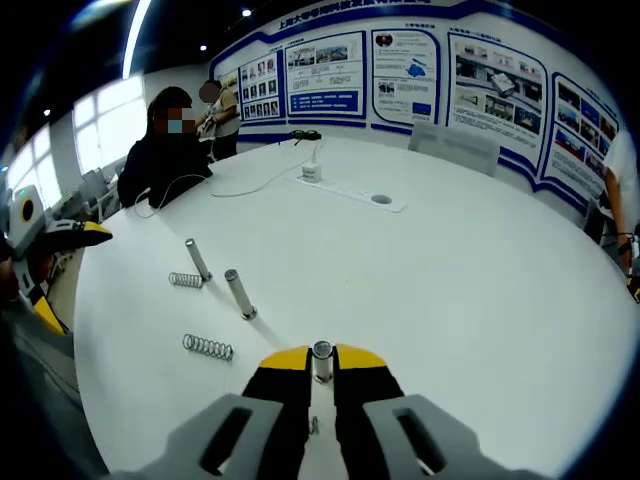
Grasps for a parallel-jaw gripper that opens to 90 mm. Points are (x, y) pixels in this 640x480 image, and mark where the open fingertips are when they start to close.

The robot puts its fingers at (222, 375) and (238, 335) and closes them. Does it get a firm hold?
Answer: Yes

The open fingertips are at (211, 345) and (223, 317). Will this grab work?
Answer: No

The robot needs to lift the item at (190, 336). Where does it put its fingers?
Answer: [[201, 363], [212, 333]]

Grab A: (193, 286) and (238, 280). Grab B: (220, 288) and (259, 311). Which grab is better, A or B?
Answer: B

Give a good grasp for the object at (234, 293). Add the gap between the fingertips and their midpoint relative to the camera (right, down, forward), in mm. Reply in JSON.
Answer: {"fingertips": [[215, 300], [268, 293]], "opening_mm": 52, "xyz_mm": [-76, 46, 178]}

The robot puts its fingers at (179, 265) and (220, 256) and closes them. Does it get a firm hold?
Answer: Yes

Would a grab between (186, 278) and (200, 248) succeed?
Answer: Yes

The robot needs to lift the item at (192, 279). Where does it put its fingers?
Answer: [[183, 262], [209, 268]]

